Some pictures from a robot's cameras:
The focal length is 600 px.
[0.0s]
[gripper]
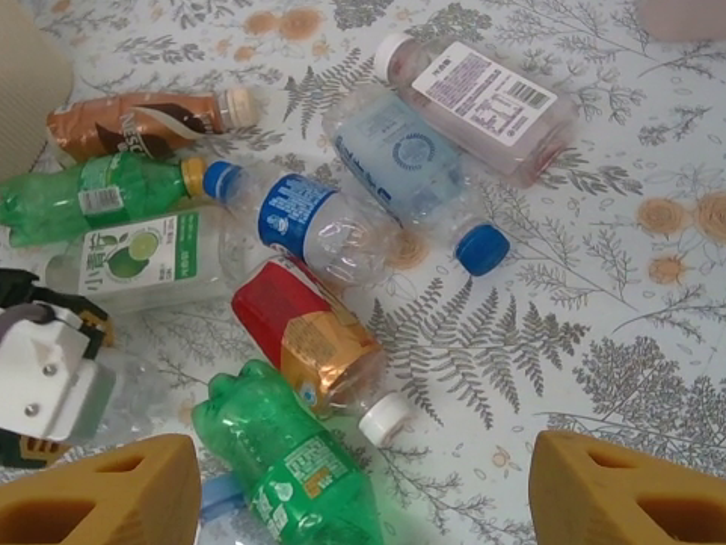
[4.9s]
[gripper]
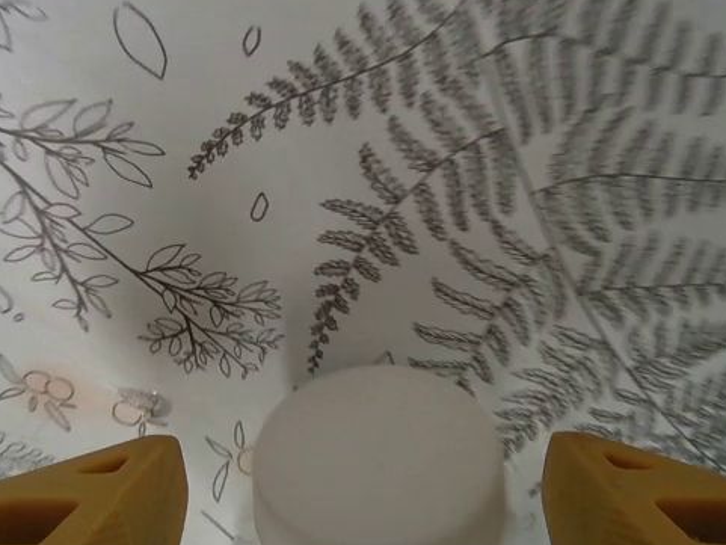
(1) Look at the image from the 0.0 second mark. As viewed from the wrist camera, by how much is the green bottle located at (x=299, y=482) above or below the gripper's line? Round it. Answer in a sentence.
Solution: According to the wrist camera, the green bottle located at (x=299, y=482) sits relative to the claw's center line at 18 centimeters down.
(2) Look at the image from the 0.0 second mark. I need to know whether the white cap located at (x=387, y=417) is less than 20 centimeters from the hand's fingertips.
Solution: no
